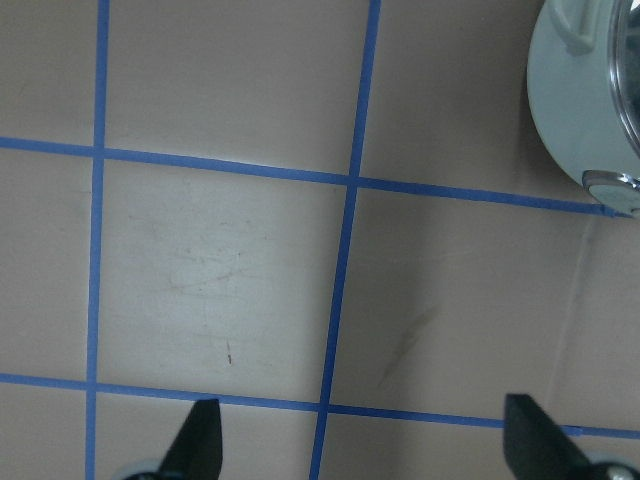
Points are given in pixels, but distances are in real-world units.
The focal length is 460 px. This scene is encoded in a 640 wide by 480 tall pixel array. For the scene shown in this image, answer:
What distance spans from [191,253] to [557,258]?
361 millimetres

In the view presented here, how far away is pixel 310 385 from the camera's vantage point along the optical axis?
47.9 centimetres

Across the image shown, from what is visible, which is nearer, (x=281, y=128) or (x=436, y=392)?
(x=281, y=128)

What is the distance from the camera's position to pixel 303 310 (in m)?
0.464

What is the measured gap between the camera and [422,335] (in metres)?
0.472

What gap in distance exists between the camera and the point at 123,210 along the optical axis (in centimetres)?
44.0

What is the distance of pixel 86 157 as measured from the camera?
43.0 centimetres

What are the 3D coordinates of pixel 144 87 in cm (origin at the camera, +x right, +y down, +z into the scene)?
(-16.3, -13.8, 42.0)

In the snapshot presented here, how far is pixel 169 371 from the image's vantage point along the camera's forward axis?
0.473 m

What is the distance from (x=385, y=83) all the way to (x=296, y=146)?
100 millimetres

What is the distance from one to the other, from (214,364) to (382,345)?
17.3cm

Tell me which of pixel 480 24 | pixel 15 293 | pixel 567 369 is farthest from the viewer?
pixel 567 369

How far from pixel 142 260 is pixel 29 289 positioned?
0.116m

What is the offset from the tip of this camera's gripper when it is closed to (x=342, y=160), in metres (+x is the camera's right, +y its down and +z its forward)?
(0.005, -0.133, 0.276)

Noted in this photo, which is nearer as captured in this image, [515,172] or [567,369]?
[515,172]

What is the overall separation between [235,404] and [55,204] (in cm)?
26.5

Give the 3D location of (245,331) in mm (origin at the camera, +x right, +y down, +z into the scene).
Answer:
(-80, 93, 466)

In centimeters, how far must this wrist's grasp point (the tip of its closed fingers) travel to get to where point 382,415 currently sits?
35.5

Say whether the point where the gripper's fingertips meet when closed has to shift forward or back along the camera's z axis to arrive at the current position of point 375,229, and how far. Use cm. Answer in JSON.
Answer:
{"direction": "forward", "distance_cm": 29.0}

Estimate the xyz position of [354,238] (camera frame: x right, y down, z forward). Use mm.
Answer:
(29, -1, 451)

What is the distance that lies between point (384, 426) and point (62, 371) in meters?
0.337

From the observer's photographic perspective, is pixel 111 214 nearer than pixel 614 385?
Yes

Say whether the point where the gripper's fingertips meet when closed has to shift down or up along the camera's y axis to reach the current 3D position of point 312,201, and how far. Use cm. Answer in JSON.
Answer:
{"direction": "up", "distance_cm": 9.5}

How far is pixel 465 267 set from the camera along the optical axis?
459 mm

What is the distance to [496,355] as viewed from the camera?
478 mm

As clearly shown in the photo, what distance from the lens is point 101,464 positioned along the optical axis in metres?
0.491

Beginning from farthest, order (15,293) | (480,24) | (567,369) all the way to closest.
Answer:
(567,369) → (15,293) → (480,24)
